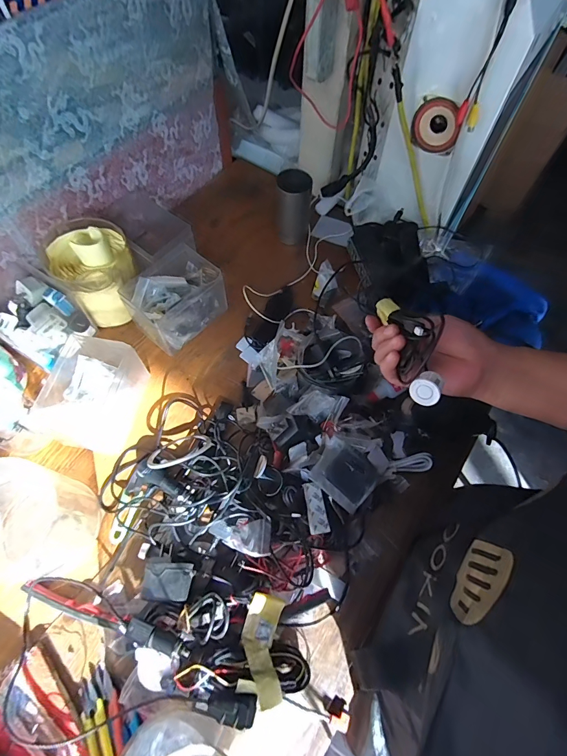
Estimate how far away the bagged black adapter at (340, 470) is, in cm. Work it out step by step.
Edge pixels: (323, 449), (372, 492)
Real span: about 8.6 cm
Span in pixels = sqrt((372 - 323)^2 + (492 - 449)^2) = 65 px
Focal length: about 370 px
Depth = focal length * real span / span in pixels = 370 * 8.6 / 65 = 49.0 cm
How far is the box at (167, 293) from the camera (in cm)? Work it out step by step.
Edge pixels: (141, 330), (215, 265)
Real span: about 16.0 cm
Span in pixels = sqrt((215 - 141)^2 + (330 - 265)^2) = 98 px
Depth = focal length * real span / span in pixels = 370 * 16.0 / 98 = 60.4 cm
